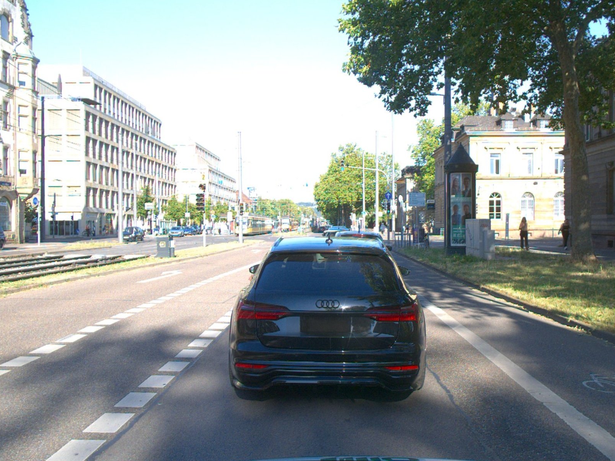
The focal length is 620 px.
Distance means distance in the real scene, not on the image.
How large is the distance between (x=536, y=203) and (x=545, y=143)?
5913 mm

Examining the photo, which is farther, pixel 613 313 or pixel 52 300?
pixel 52 300

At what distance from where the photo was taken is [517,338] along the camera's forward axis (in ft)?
28.8

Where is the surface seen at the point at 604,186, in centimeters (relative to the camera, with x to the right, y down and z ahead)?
(1505, -213, 3083)

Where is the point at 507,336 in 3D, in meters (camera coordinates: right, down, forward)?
(2.91, 1.47, 8.93)

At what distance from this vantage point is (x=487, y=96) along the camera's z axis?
26065 mm

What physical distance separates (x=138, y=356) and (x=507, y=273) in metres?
13.3

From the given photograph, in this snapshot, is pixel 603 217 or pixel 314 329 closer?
pixel 314 329

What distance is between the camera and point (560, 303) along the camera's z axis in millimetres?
11529

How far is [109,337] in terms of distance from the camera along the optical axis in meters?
8.80

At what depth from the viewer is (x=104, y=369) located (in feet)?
22.5

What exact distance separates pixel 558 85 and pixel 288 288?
20271 millimetres

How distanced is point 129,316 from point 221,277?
820 centimetres

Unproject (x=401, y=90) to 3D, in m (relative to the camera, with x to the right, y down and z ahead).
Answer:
(3.30, -4.71, 21.67)

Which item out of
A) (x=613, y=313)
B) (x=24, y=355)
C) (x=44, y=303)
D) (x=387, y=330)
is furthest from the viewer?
(x=44, y=303)

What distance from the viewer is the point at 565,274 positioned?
17.0 m

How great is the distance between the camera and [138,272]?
20087 millimetres

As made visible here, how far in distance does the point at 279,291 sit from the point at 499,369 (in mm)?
3054

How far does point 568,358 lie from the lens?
745 cm

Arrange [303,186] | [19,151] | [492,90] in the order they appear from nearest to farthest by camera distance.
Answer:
[492,90]
[19,151]
[303,186]

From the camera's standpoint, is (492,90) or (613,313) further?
(492,90)

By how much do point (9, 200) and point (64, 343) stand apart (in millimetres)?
49500

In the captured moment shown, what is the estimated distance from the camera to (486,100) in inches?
1026
